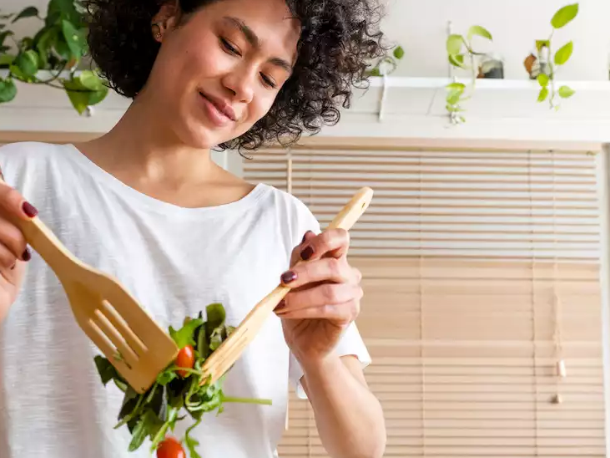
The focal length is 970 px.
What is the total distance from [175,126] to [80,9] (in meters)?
1.73

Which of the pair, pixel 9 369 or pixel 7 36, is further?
pixel 7 36

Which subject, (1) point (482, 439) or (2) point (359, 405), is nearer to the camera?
(2) point (359, 405)

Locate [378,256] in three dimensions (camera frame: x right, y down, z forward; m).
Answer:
(0.20, 0.07, 2.56)

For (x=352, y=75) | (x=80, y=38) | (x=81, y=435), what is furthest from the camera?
(x=80, y=38)

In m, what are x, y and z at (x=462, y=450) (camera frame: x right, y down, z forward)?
(0.41, 0.57, 2.47)

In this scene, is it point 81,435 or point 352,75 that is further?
point 352,75

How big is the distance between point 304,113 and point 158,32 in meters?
0.20

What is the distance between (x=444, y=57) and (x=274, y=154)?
55cm

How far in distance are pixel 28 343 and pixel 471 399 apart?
182cm

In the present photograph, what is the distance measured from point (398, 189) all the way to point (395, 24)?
18.7 inches

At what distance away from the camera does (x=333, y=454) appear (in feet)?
3.22

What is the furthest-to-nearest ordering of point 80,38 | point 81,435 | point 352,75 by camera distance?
point 80,38
point 352,75
point 81,435

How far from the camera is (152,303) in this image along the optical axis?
0.86 m

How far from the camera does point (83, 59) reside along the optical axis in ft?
8.33

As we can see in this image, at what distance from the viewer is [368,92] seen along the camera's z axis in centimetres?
252

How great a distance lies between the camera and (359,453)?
3.12 feet

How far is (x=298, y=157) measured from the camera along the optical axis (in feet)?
8.54

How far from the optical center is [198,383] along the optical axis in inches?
24.9

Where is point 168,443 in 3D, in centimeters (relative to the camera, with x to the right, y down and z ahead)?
(-9, 15, 67)

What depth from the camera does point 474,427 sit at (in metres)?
2.48

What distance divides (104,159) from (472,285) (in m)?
1.73

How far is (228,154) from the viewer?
105 inches
